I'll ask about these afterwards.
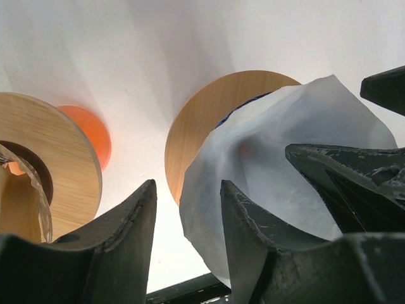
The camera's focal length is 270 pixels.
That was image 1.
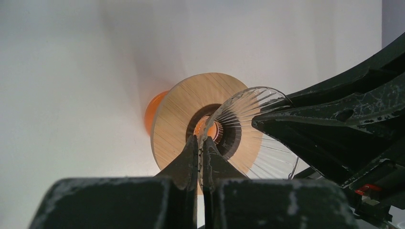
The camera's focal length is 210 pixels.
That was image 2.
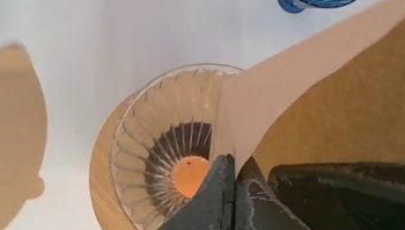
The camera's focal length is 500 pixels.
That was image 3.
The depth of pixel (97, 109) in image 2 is 10.9 inches.
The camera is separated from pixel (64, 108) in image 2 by 10.2 inches.
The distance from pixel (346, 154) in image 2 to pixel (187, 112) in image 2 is 4.9 inches.
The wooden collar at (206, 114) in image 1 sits 7.3 inches from the camera.
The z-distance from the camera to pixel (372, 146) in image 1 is 5.4 inches.
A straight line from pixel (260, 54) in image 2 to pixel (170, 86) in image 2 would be 7.5 inches long.
